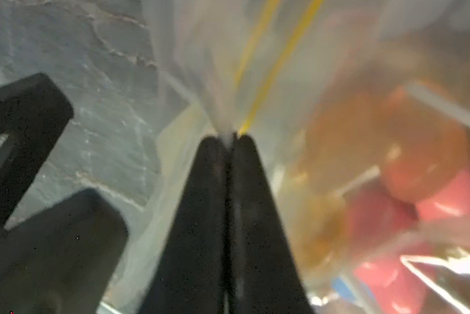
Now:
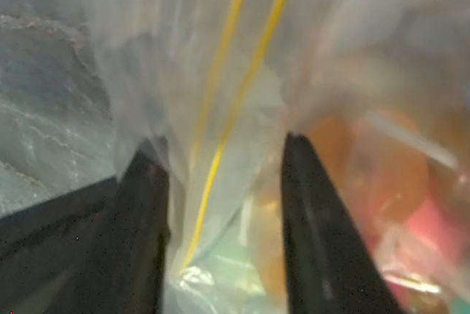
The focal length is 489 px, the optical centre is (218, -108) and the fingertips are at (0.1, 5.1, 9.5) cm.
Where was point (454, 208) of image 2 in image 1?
out of view
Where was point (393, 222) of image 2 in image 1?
[423, 193]
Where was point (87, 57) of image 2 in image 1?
[107, 33]
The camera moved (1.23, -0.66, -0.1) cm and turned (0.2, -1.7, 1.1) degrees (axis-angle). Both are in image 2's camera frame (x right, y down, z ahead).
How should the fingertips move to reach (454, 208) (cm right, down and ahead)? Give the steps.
Same point in image 1: out of view, so can't triangulate
Depth by eye ≈ 9.7 cm
Right of the camera ≈ 4.7 cm
Down from the camera ≈ 5.9 cm
From the fingertips = (right, down, depth) - fingertips = (4.7, 5.9, 9.7) - (0.1, 5.1, 9.5) = (4.6, 0.8, 0.2) cm
Between the fingers? maybe
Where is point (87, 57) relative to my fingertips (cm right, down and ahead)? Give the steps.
Same point in image 1: (107, 33)
Lens distortion: small
Corrected for the turn = (107, 33) rotated by (-0.2, 1.7, -1.1) degrees = (125, 36)
Parallax in x = 125 - 87 = 38 px
Pixels from centre = 125 - 218 = -93 px
Depth = (focal length × move right - pixels from centre × move ahead) / parallax = (489 × 1.23 - (-93) × (-0.1)) / 38 = (601.47 - 9.3) / 38 = 592.17 / 38 = 15.6 cm
Right of the camera ≈ -4.2 cm
Down from the camera ≈ 4.9 cm
From the fingertips = (right, down, depth) - fingertips = (-4.2, 4.9, 15.6) - (0.1, 5.1, 9.5) = (-4.3, -0.2, 6.1) cm
Between the fingers? no
